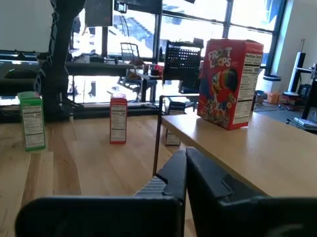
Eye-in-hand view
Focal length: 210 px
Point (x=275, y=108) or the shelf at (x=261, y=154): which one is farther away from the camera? point (x=275, y=108)
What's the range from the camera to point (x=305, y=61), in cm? ~430.8 cm
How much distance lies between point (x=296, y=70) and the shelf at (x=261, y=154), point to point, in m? ~4.813 m
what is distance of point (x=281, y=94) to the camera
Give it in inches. ~182.1 in
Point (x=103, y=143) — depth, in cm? ~57.4 cm
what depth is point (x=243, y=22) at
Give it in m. ~4.335 m
